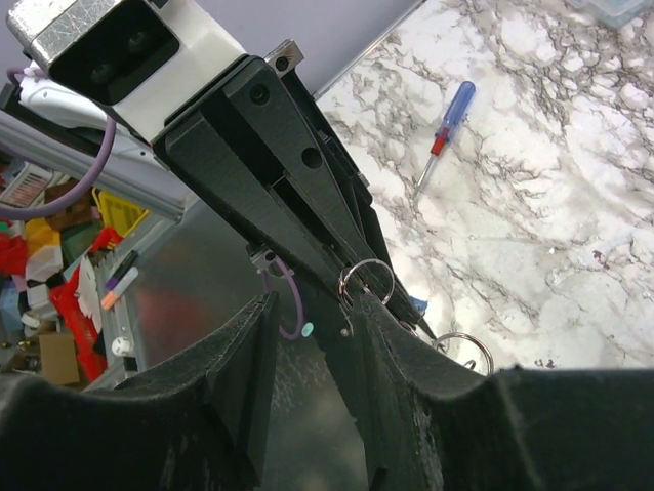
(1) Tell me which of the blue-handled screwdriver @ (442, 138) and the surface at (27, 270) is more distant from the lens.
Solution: The surface at (27, 270)
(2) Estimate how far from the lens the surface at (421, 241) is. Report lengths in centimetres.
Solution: About 56.8 cm
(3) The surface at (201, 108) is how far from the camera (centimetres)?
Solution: About 16.3 cm
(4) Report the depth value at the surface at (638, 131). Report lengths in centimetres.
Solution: About 46.7 cm
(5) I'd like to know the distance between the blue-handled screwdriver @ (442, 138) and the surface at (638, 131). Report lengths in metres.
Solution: About 0.232 m
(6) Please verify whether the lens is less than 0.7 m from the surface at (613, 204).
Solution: Yep
